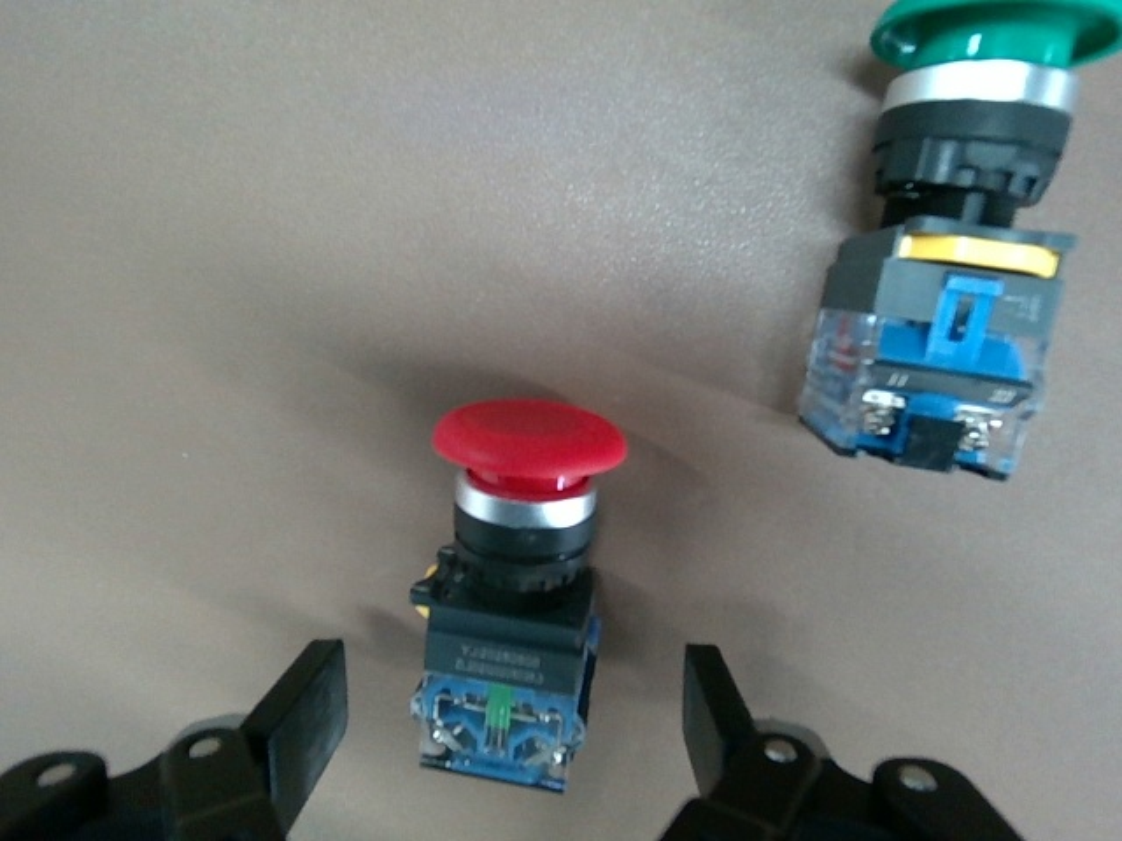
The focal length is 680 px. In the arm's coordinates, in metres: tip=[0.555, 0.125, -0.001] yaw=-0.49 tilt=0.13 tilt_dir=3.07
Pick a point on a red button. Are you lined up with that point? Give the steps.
Red button: pixel (521, 579)
Going straight down, the gripper lands at: (520, 670)
Gap right in the image: about 0.005 m
Gap up in the image: about 0.033 m
Image right, in the arm's axes = (cos(yaw), sin(yaw)) = (cos(-0.49), sin(-0.49)) = (0.882, -0.471)
Image up, in the arm's axes = (-sin(yaw), cos(yaw)) = (0.471, 0.882)
Move = gap right * image right + gap up * image up = 0.005 * (0.882, -0.471) + 0.033 * (0.471, 0.882) = (0.020, 0.027) m
Goal = tip + move = (0.555, 0.125) + (0.020, 0.027) = (0.575, 0.152) m
Length of the move = sqrt(0.020^2 + 0.027^2) = 0.034 m
Lined up (within 0.02 m)? 0.034 >= 0.02, so no
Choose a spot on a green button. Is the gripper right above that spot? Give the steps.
Green button: pixel (956, 263)
Going straight down, the gripper lands at: (520, 670)
Gap right in the image: about 0.079 m
Gap up in the image: about 0.092 m
Image right, in the arm's axes = (cos(yaw), sin(yaw)) = (cos(-0.49), sin(-0.49)) = (0.882, -0.471)
Image up, in the arm's axes = (-sin(yaw), cos(yaw)) = (0.471, 0.882)
Move = gap right * image right + gap up * image up = 0.079 * (0.882, -0.471) + 0.092 * (0.471, 0.882) = (0.113, 0.044) m
Goal = tip + move = (0.555, 0.125) + (0.113, 0.044) = (0.668, 0.169) m
Length of the move = sqrt(0.113^2 + 0.044^2) = 0.121 m
Lined up (within 0.02 m)? 0.121 >= 0.02, so no
